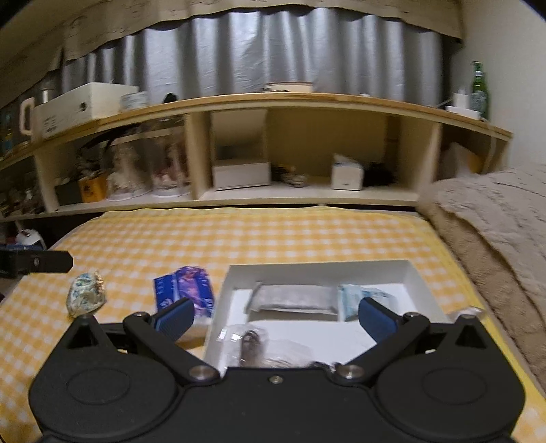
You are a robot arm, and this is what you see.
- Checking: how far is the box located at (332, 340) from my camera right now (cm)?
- Maybe 33.1 cm.
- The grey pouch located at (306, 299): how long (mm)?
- 135 mm or so.
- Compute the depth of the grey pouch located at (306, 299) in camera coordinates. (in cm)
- 37.9 cm, roughly.
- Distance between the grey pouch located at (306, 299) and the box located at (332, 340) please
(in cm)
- About 7.8 cm.
